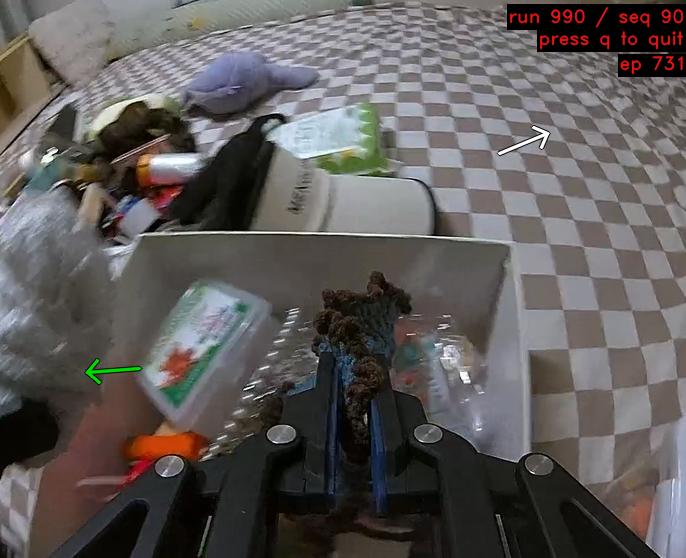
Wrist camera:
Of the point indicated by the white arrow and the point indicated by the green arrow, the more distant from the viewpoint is the point indicated by the white arrow.
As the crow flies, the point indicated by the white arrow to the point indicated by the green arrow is twenty-one inches.
